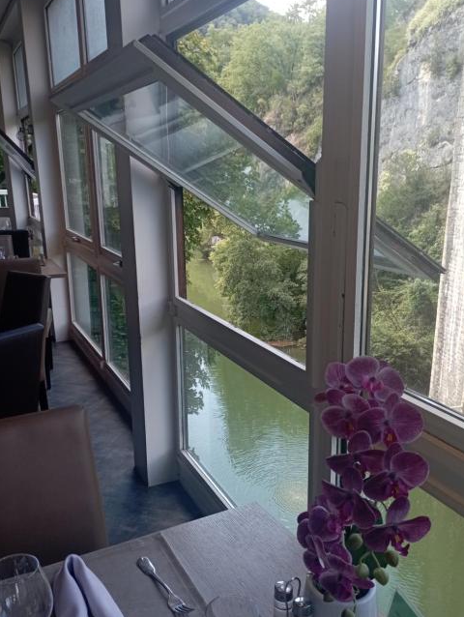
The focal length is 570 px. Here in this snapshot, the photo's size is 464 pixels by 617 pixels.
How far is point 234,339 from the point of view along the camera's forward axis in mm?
2150

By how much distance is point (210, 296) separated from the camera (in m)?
2.40

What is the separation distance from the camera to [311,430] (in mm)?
1632

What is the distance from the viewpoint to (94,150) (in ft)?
13.0

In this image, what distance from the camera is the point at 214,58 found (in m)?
2.07

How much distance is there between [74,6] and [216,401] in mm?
3064

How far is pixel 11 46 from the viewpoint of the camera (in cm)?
714

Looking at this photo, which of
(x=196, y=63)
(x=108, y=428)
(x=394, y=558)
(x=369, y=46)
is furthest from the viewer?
(x=108, y=428)

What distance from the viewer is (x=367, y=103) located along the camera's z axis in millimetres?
1270

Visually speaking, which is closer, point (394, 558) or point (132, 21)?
point (394, 558)

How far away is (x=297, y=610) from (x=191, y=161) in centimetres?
147

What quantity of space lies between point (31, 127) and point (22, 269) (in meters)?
2.01

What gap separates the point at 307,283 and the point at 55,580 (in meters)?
0.95

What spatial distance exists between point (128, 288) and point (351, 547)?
2.11 m

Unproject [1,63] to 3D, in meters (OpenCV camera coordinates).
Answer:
(-2.85, -3.02, 7.13)

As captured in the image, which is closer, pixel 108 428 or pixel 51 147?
pixel 108 428

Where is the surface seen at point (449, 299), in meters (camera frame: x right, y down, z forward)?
(0.43, -0.02, 1.14)

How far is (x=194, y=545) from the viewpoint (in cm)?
123

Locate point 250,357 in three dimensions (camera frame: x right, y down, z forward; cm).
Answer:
(7, 17, 203)

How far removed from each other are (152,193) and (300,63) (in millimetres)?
1159

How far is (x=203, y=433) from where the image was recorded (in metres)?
2.70

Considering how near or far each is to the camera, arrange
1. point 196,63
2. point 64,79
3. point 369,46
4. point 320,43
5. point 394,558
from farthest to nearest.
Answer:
point 64,79
point 196,63
point 320,43
point 369,46
point 394,558

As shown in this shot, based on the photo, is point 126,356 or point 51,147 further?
point 51,147
